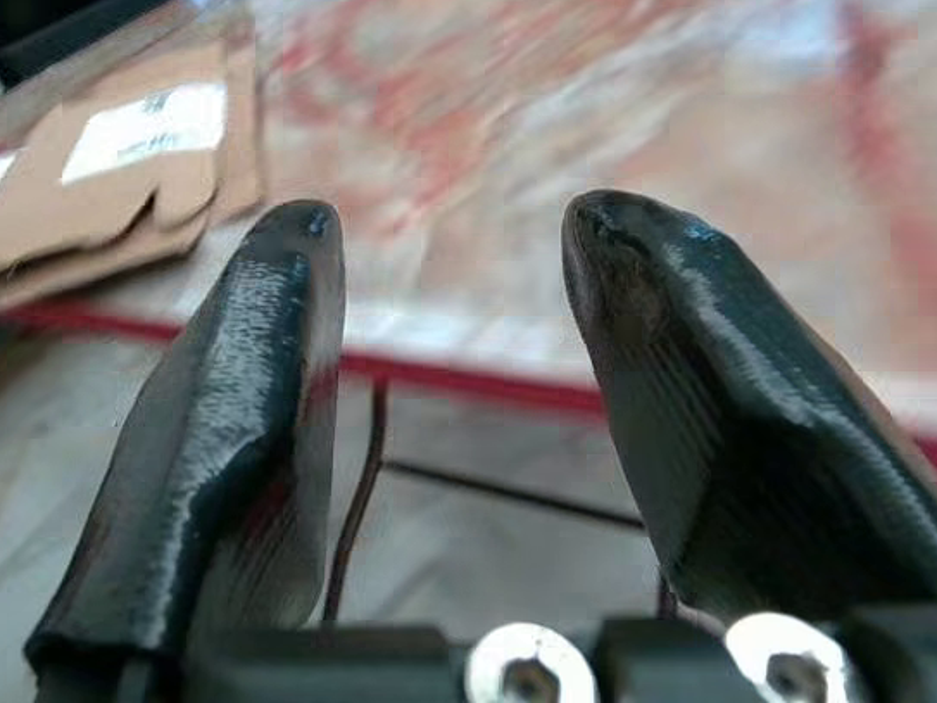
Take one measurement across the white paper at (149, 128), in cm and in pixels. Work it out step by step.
Actual span ~ 9.4 cm
Endpoints: (76, 146), (225, 111)
Span in pixels = sqrt((225 - 76)**2 + (146 - 111)**2) = 153 px
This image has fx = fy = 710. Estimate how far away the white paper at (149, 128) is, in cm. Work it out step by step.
Distance from the camera = focal length * actual span / span in pixels = 710 * 9.4 / 153 = 43.6 cm
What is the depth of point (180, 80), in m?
0.500
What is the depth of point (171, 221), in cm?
31.5
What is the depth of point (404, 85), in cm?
39.7
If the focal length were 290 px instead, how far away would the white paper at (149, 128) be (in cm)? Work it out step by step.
Distance from the camera = focal length * actual span / span in pixels = 290 * 9.4 / 153 = 17.8 cm
